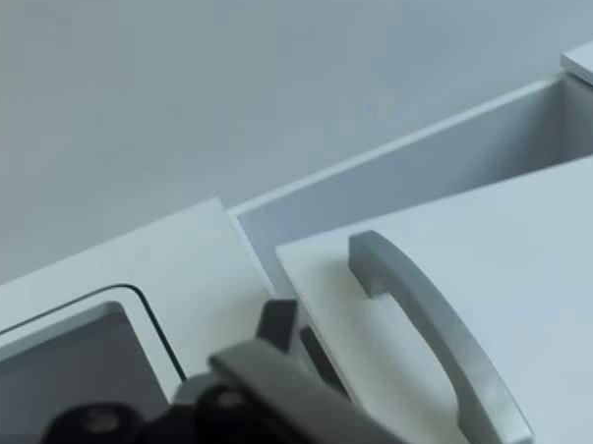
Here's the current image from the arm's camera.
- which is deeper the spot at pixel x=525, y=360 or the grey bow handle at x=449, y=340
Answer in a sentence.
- Between the spot at pixel x=525, y=360 and the grey bow handle at x=449, y=340, the greater distance from the camera belongs to the spot at pixel x=525, y=360.
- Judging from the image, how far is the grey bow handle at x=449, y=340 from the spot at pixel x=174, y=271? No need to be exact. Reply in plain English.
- Straight-line distance, the grey bow handle at x=449, y=340 to the spot at pixel x=174, y=271: 19 centimetres.
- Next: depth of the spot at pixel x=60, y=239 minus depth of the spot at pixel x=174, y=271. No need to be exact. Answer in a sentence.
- Taking the spot at pixel x=174, y=271 as the reference, the spot at pixel x=60, y=239 is farther away by 9 centimetres.
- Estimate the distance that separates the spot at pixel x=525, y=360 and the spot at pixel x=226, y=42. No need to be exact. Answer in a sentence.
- From the spot at pixel x=525, y=360 to the spot at pixel x=226, y=42 it is 28 centimetres.
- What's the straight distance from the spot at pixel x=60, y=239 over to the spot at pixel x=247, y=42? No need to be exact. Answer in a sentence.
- The Euclidean distance from the spot at pixel x=60, y=239 to the spot at pixel x=247, y=42 measures 18 centimetres.
